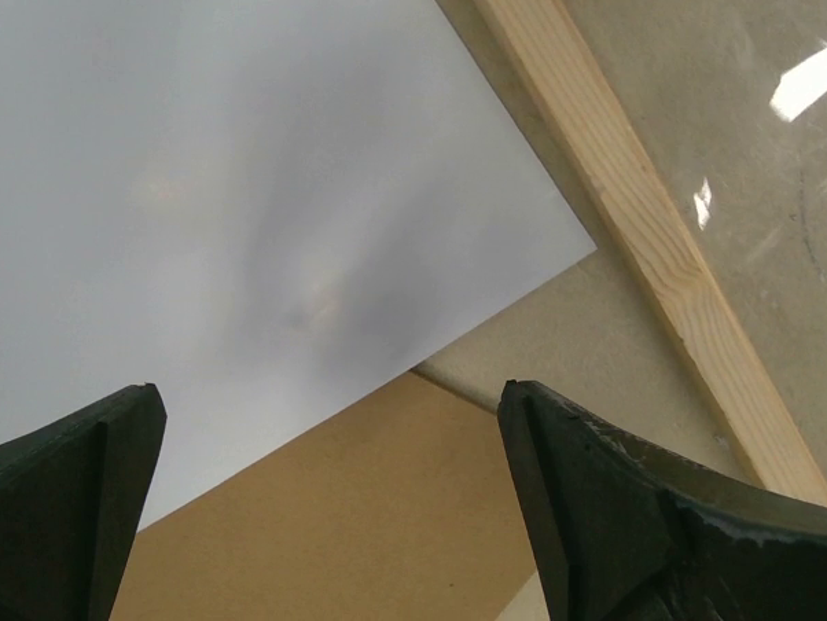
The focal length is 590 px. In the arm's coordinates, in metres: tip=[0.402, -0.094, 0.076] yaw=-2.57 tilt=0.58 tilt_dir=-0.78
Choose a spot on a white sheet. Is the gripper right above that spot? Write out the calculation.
White sheet: at (172, 175)
Where the gripper would land: (363, 328)
Gap right in the image ≈ -0.062 m
Gap up in the image ≈ 0.051 m
Image right, in the arm's axes = (cos(yaw), sin(yaw)) = (cos(-2.57), sin(-2.57)) = (-0.841, -0.541)
Image up, in the arm's axes = (-sin(yaw), cos(yaw)) = (0.541, -0.841)
Move = gap right × image right + gap up × image up = -0.062 × (-0.841, -0.541) + 0.051 × (0.541, -0.841) = (0.080, -0.009) m
Target = tip + move = (0.402, -0.094) + (0.080, -0.009) = (0.482, -0.103) m
Distance to move = √(0.080² + (-0.009)²) = 0.081 m
Lined up (within 0.02 m)? 0.081 ≥ 0.02, so no
